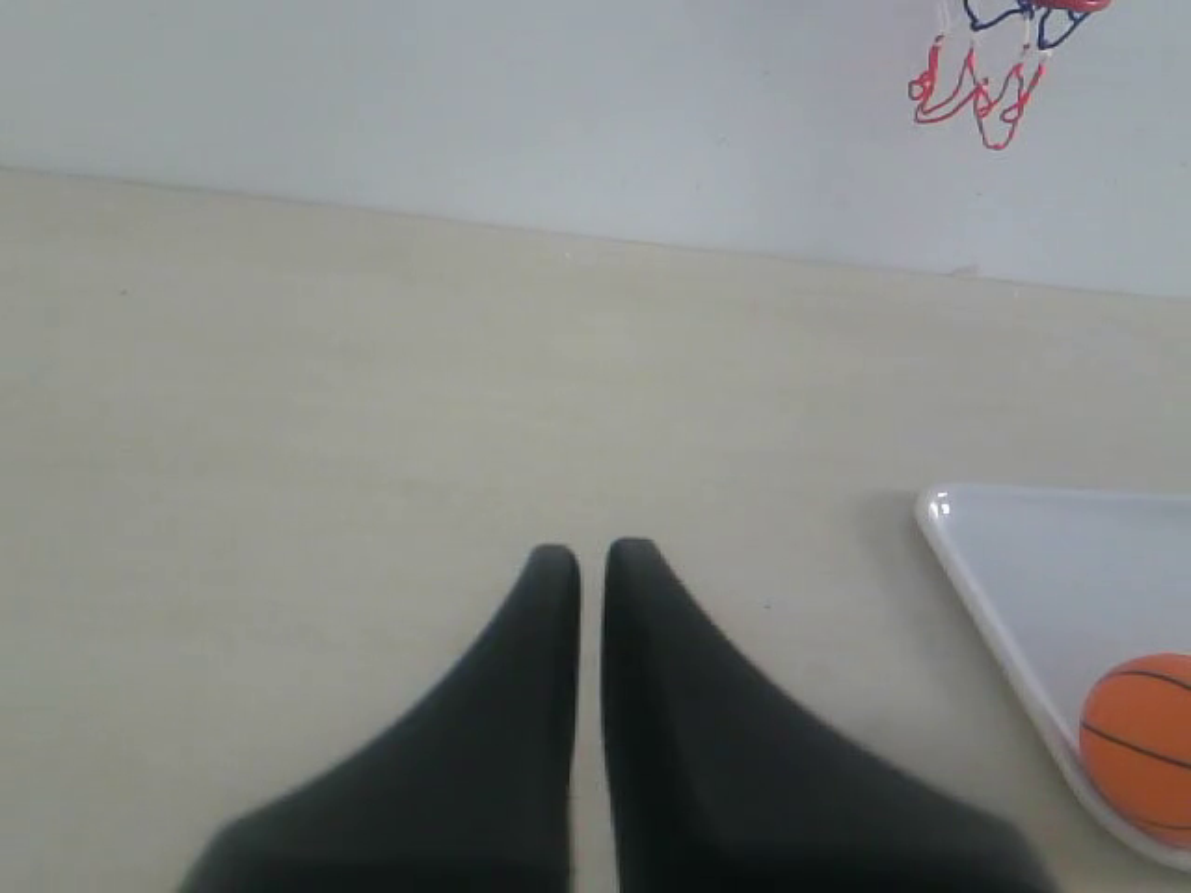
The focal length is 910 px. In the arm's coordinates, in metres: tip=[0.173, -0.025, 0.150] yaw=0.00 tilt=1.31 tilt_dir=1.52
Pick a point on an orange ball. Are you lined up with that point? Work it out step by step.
Orange ball: at (1139, 743)
Where the gripper would land if lowered straight down: below the picture
Gap right in the picture ≈ 0.204 m
Gap up in the picture ≈ 0.102 m
Picture right, in the arm's axes = (cos(yaw), sin(yaw)) = (cos(0.00), sin(0.00)) = (1.000, 0.000)
Picture up, in the arm's axes = (-sin(yaw), cos(yaw)) = (0.000, 1.000)
Move = gap right * picture right + gap up * picture up = 0.204 * (1.000, 0.000) + 0.102 * (0.000, 1.000) = (0.204, 0.102) m
Goal = tip + move = (0.173, -0.025) + (0.204, 0.102) = (0.377, 0.077) m
Length of the move = sqrt(0.204^2 + 0.102^2) = 0.228 m
Lined up (within 0.02 m)? 0.228 >= 0.02, so no
